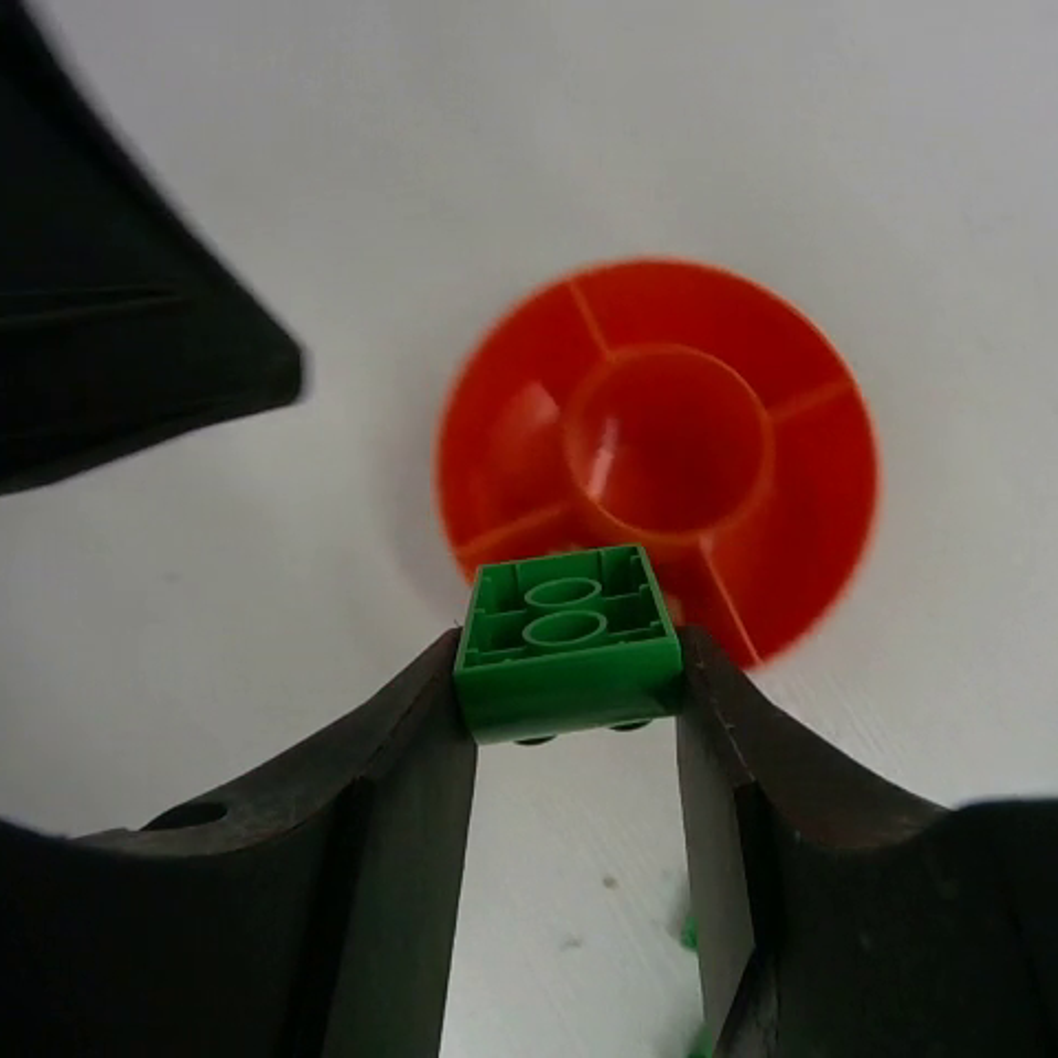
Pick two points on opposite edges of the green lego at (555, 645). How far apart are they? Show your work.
Actual size ≈ 3.2 cm
Opposite edges: (456, 660), (672, 629)
Size in pixels = √((672 - 456)² + (660 - 629)²) = 218 px
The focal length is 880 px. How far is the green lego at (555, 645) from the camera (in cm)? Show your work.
Depth = focal length × actual size / size in pixels = 880 × 3.2 / 218 = 12.9 cm
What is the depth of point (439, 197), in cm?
40.8
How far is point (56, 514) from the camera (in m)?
0.366
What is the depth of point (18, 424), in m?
0.131
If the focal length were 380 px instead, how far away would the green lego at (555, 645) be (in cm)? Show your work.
Depth = focal length × actual size / size in pixels = 380 × 3.2 / 218 = 5.6 cm
